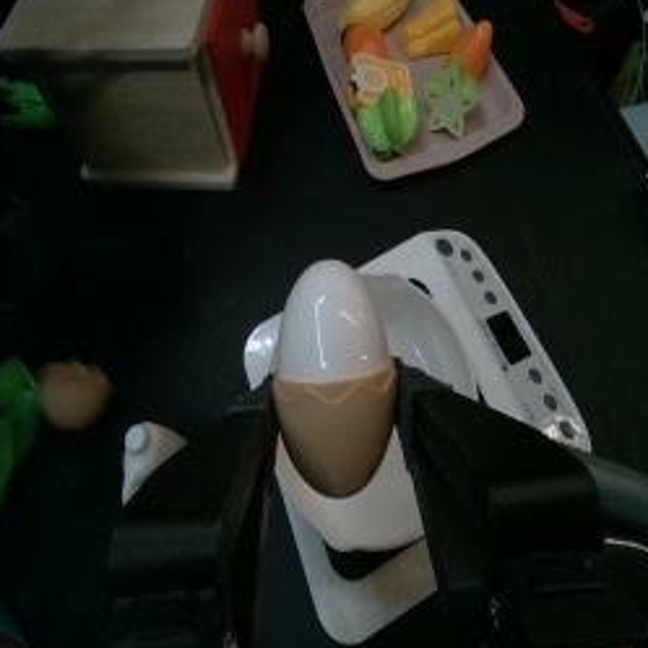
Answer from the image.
Q1. distance from camera to point (89, 279)?
A1. 0.381m

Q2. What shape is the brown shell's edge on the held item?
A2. A zigzag

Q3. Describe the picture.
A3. A black gripper holds a toy egg above a white device with buttons, with a wooden box and a tray of toy food on the dark surface behind.

Q4. How far does the camera sit from the egg at (334, 339)?
A4. 0.105m

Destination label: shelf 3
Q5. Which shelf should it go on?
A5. Shelf 3

